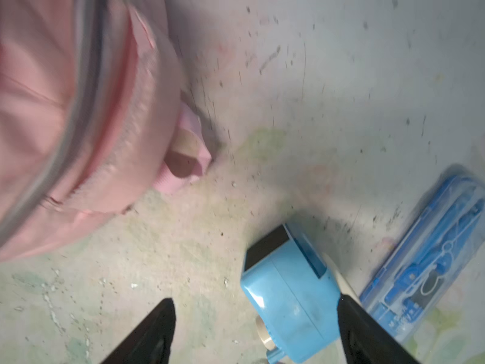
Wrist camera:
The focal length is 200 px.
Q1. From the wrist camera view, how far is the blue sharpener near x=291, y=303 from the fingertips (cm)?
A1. 4.9

